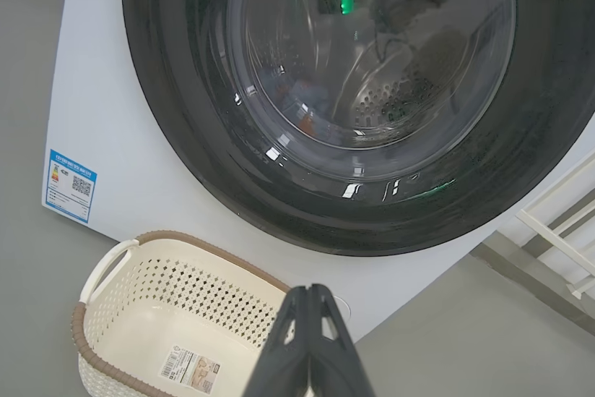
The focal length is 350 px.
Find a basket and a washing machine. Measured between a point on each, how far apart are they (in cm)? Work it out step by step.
Basket: pixel (172, 319), depth ≈ 53.6 cm
Washing machine: pixel (320, 123), depth ≈ 43.2 cm
Difference in the image plane ≈ 34.9 cm
Depth difference = 53.6 − 43.2 = 10.4 cm
Total distance = √(difference in the image plane² + depth difference²) = √(34.9² + 10.4²) = 36.4 cm
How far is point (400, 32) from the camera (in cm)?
36.4
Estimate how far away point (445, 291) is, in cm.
109.2
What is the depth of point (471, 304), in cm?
112.4
